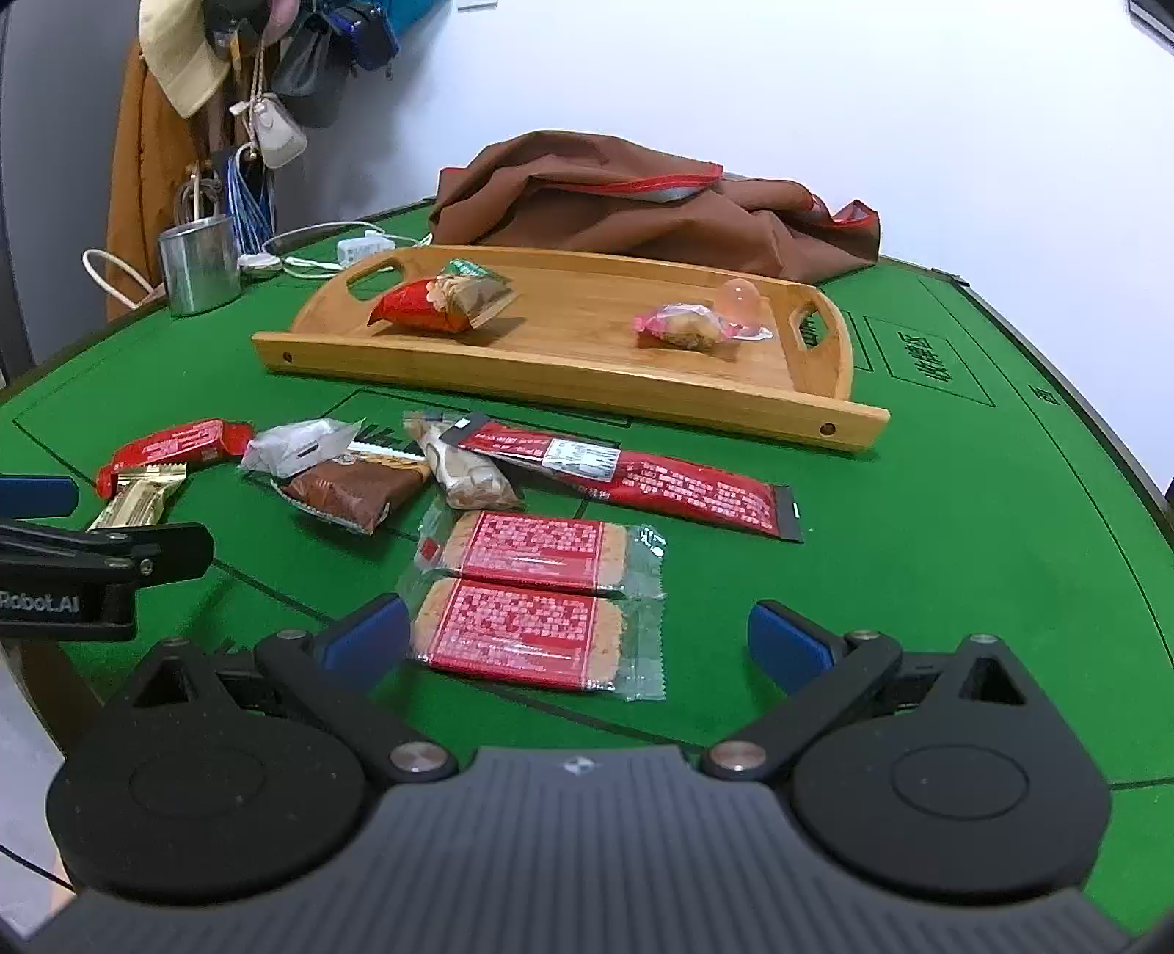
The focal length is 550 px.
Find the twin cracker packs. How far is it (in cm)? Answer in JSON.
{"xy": [540, 598], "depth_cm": 17.3}
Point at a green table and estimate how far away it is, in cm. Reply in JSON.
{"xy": [954, 550], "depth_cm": 20.6}
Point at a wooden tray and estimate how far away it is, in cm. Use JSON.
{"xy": [566, 381], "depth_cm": 27.6}
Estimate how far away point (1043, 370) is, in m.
0.420
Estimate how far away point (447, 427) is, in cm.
24.0
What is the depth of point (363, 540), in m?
0.200
